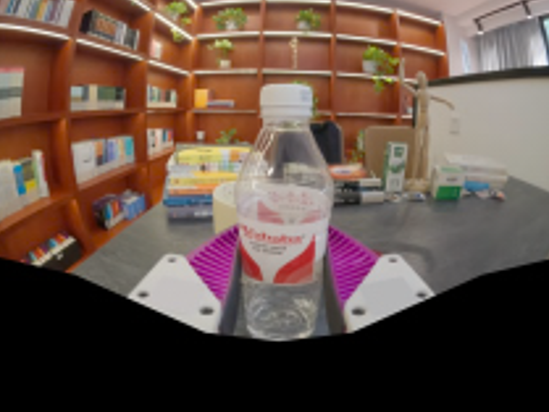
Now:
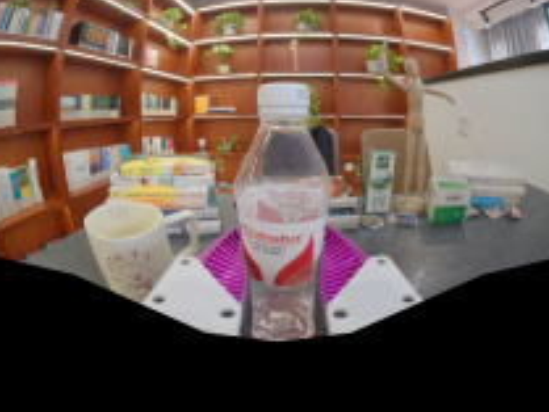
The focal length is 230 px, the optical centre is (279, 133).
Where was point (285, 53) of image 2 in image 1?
[284, 51]
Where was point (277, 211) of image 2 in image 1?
moved
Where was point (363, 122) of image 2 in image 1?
[358, 119]
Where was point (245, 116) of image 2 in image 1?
[244, 111]
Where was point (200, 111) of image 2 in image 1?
[200, 104]
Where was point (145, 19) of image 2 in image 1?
[153, 11]
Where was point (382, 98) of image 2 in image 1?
[375, 97]
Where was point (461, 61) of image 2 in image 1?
[452, 65]
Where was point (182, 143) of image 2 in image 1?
[181, 135]
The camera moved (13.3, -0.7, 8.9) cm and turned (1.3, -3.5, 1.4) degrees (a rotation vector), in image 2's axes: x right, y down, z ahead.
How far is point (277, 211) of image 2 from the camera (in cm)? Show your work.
In image 1: it moved, so can't triangulate
Estimated depth ≈ 9.9 cm
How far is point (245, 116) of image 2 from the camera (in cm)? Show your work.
In image 1: (244, 111)
Lens distortion: small
Corrected for the turn = (244, 111) rotated by (-1.3, 3.5, -1.4) degrees = (258, 117)
Disparity in x = 258 − 245 = 13 px
Pixels from centre = 258 − 279 = -21 px
Depth = (focal length × move right − pixels from centre × move ahead) / disparity = (230 × 13.3 − (-21) × 8.9) / 13 = (3059 − (-186.9)) / 13 = 3245.9 / 13 = 249.7 cm
